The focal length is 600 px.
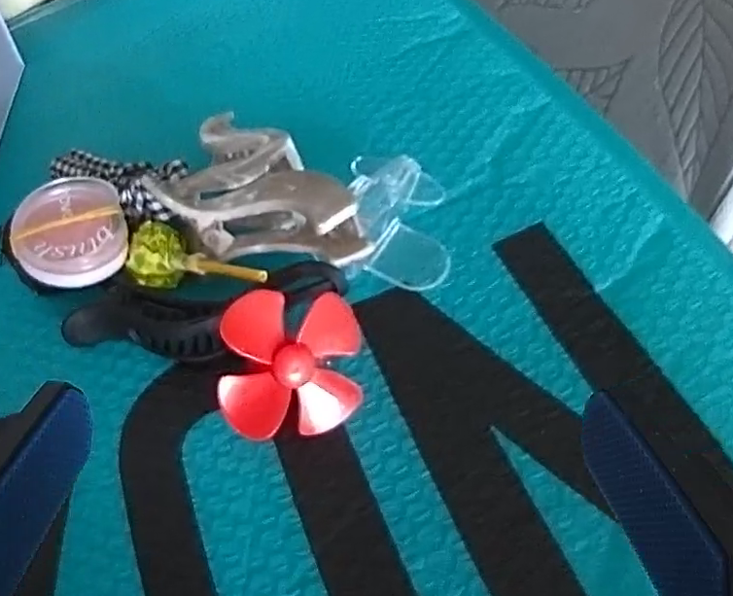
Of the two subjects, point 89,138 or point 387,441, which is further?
point 89,138

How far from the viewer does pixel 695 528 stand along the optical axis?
2.76 inches

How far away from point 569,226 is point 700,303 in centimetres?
6.4

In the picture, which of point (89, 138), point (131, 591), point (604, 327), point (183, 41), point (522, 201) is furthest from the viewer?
point (183, 41)

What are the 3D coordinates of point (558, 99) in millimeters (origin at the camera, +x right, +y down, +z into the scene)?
(97, -96, 275)

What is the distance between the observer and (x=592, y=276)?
22.0cm

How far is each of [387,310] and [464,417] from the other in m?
0.053

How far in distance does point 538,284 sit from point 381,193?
0.072 meters

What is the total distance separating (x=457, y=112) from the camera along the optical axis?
28.4cm

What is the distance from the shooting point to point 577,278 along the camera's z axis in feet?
0.723

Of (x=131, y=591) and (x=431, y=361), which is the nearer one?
(x=131, y=591)

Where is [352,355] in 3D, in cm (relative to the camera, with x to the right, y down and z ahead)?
(-0.5, 2.0, 20.4)

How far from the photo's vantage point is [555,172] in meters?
0.251

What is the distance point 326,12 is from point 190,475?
0.296 meters

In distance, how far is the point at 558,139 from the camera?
10.26 inches

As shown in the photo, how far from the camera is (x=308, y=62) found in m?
0.329

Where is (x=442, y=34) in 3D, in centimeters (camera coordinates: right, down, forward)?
(4.6, -15.2, 32.2)

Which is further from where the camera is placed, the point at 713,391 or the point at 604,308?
the point at 604,308

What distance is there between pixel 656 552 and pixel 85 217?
0.231 metres

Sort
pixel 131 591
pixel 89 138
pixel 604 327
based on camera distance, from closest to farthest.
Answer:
pixel 131 591
pixel 604 327
pixel 89 138

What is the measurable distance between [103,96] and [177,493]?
263 mm

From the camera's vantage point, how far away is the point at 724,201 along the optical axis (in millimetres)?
348

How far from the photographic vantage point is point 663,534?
7.9 centimetres
